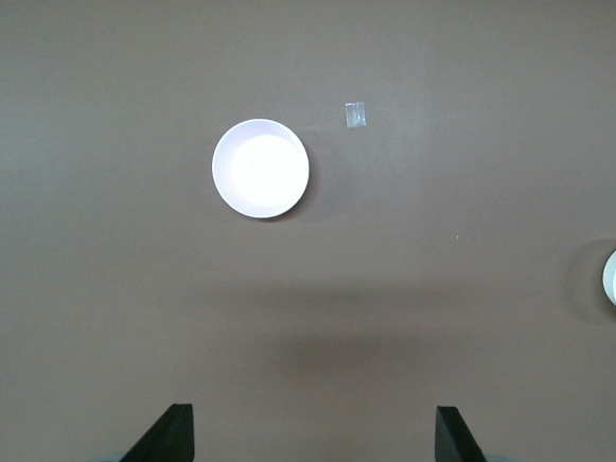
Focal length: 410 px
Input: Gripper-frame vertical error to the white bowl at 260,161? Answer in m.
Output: 0.156 m up
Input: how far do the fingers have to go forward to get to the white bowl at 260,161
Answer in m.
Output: 0.384 m
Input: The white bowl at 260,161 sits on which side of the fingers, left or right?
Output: Left
